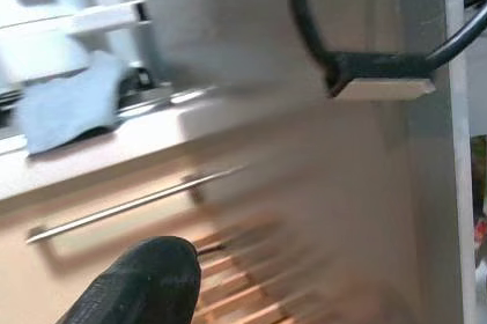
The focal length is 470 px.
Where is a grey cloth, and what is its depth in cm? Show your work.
Pixel: (57, 110)
Opposite edges: (21, 131), (122, 80)
Span in the image = sqrt((122 - 21)^2 + (131 - 80)^2) = 113 px
Physical span: about 12.8 cm
Depth = focal length * physical span / span in the image = 470 * 12.8 / 113 = 53.2 cm
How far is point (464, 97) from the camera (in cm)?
17.6
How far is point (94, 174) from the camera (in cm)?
52.9
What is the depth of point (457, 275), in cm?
21.0
